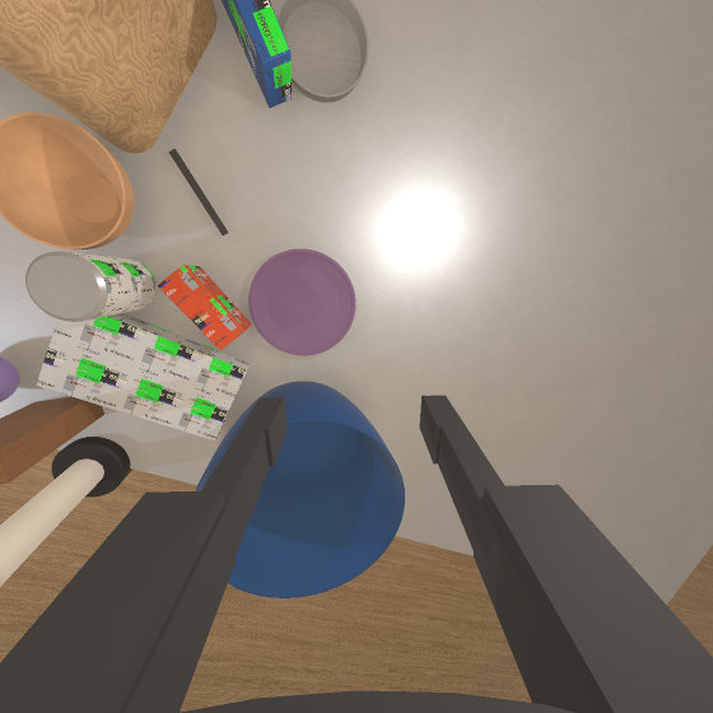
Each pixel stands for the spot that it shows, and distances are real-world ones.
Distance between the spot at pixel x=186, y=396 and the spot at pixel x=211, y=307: 13.8 cm
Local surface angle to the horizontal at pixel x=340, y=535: 86 deg
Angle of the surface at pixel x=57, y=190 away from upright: 56 deg
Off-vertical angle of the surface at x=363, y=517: 5 deg
